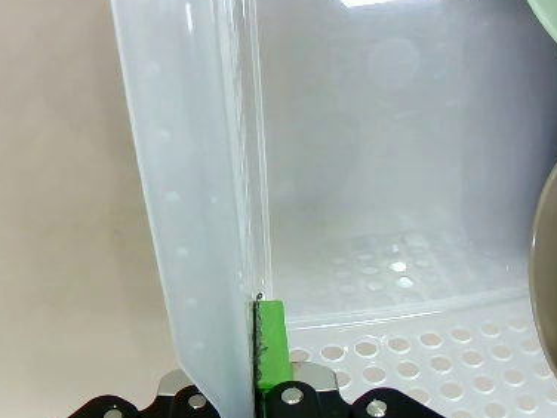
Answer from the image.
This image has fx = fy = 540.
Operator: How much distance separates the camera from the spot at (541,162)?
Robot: around 7.7 in
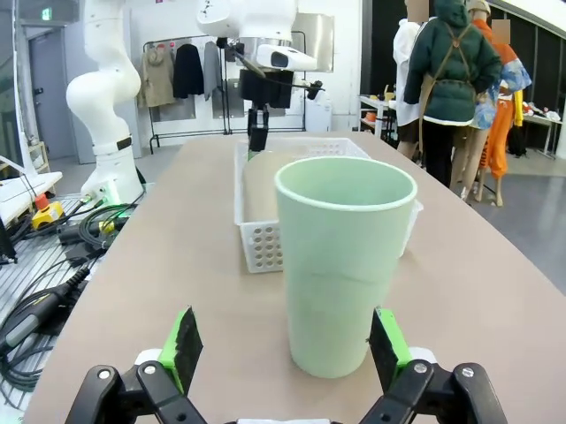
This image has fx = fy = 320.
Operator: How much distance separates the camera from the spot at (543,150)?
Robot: around 160.7 in
